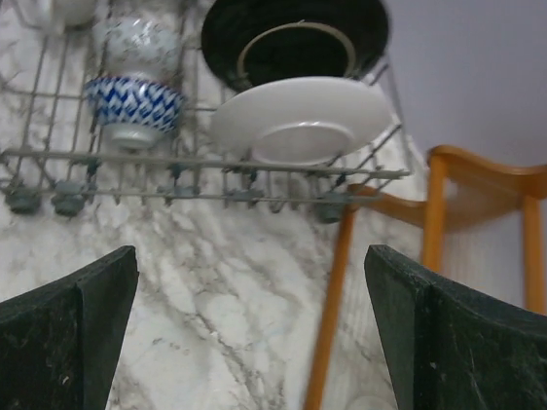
If the gripper fingers can only open to 60 mm, is the bowl located at (136,110) narrow enough to fit between them?
Answer:
no
Without touching the camera, which way should the bowl located at (136,110) be moved sideways so that it's centred horizontally in the frame?
Answer:
right
